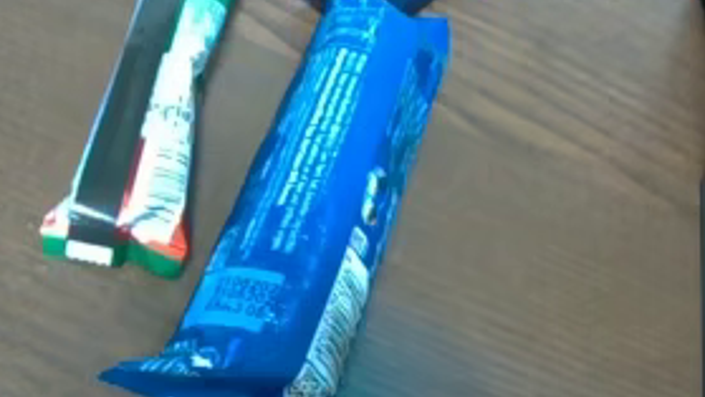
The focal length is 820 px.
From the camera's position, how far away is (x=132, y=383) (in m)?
0.195

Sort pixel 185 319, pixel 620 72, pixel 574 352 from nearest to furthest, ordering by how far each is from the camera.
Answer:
1. pixel 185 319
2. pixel 574 352
3. pixel 620 72

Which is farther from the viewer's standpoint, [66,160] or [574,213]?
[574,213]

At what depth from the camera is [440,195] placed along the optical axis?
11.47 inches

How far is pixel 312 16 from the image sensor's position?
32.4 centimetres

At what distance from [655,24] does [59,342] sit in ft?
1.062

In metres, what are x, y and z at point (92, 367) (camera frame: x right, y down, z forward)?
(-0.068, 0.044, 0.214)

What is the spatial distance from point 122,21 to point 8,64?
0.044 meters

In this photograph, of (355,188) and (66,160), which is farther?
(66,160)

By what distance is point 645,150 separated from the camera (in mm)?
344

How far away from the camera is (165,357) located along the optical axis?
19.0 centimetres

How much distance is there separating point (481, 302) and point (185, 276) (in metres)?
0.096

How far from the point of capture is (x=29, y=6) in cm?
28.3

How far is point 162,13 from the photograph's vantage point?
0.272 metres

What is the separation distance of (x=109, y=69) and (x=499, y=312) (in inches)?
6.00

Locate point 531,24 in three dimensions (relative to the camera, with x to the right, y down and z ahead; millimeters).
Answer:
(82, -79, 372)

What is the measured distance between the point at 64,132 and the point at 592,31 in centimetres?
24.6

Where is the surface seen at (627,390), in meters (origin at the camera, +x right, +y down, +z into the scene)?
(0.090, 0.063, 0.265)

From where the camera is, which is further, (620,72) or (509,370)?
(620,72)

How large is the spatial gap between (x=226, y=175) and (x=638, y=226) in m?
0.159

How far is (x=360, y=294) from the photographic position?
0.699 ft

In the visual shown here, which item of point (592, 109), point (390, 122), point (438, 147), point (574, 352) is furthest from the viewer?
point (592, 109)

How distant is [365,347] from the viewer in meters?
0.244
